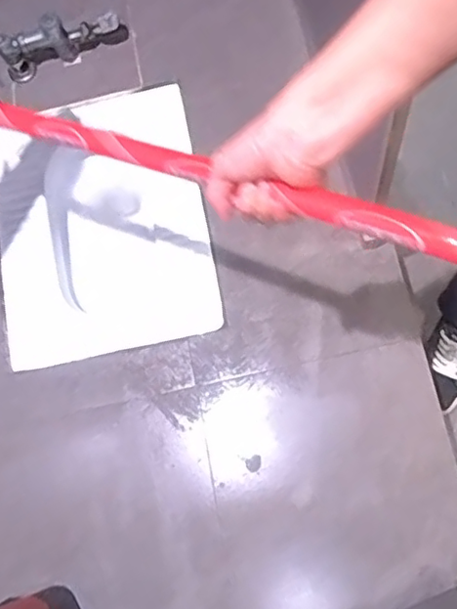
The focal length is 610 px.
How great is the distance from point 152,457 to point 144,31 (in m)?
0.918

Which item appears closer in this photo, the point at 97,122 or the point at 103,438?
the point at 103,438

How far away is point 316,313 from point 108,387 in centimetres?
40.8

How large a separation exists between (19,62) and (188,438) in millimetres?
872

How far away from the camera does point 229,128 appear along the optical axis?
1318 millimetres

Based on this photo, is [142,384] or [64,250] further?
[64,250]

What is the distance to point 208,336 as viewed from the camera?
3.684 ft

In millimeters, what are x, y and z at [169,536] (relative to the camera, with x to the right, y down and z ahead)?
(-101, 398, 1063)

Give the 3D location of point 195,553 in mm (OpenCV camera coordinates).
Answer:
(-55, 422, 1047)

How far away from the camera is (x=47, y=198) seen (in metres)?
1.266

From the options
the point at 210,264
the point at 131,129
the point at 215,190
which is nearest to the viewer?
the point at 215,190

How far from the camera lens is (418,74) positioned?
405 millimetres

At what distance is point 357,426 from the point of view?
1.049 m

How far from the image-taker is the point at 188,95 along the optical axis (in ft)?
4.269

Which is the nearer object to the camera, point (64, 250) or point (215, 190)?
point (215, 190)

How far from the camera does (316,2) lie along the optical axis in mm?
1314

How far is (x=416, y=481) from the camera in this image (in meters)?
1.018

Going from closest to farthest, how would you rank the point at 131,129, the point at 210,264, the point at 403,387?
1. the point at 403,387
2. the point at 210,264
3. the point at 131,129

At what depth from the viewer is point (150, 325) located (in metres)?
1.161

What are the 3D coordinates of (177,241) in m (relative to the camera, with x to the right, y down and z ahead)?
(-0.099, -0.122, 1.181)

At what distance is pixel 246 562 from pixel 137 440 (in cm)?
28.2

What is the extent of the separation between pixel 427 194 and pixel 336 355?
44.2 centimetres

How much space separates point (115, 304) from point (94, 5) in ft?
2.329
